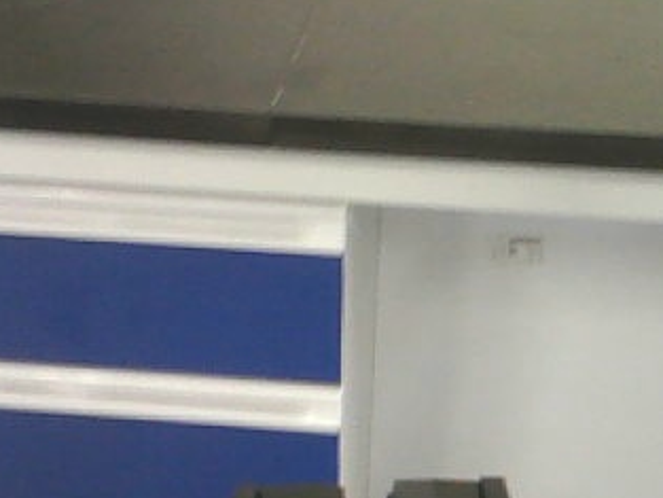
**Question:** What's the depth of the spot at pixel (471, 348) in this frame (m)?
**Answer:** 1.112 meters

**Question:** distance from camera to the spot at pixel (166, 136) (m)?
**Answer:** 0.630 meters

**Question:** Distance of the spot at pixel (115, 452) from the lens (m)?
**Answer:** 0.776 meters

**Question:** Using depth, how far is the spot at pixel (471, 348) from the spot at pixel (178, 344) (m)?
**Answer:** 0.466 meters

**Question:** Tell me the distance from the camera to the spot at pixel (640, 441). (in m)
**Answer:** 1.140 meters

